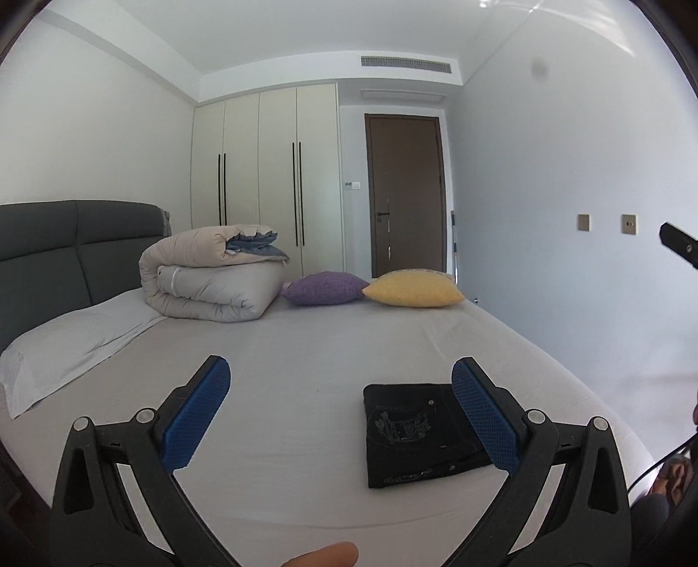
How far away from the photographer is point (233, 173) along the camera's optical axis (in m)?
2.270

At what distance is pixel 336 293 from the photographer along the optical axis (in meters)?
1.307

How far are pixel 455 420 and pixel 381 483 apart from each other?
18.1 cm

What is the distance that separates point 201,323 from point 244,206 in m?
1.543

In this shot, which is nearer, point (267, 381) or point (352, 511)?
point (352, 511)

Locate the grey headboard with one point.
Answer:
(65, 253)

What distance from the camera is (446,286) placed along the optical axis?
1175 millimetres

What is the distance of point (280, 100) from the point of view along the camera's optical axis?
7.086 feet

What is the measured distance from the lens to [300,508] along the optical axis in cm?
30.7

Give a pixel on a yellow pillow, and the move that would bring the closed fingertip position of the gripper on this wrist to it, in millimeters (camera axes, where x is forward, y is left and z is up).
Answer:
(415,289), offset (1037, -308, 13)

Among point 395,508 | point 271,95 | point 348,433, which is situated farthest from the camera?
point 271,95

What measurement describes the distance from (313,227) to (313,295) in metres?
1.246

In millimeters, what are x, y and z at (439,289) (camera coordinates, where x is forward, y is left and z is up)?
(1162, -420, -20)

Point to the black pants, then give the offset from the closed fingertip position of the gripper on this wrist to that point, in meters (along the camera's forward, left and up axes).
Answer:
[418, 431], offset (0.287, -0.130, -0.225)

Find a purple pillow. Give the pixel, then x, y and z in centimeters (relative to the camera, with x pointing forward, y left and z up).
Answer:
(325, 287), at (130.9, 9.7, -1.3)

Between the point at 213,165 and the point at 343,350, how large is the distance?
233.1 centimetres

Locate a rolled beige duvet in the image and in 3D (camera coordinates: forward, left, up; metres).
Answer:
[214, 274], at (1.052, 0.553, 0.043)

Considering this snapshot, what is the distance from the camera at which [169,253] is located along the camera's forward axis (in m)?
1.068

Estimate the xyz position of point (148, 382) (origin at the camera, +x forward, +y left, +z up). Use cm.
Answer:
(60.7, 58.0, -28.8)

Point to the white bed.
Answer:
(305, 371)

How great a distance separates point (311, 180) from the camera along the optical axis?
7.612 ft

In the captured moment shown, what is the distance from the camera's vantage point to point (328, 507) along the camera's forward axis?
0.307 m

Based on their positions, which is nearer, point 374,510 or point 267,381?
point 374,510
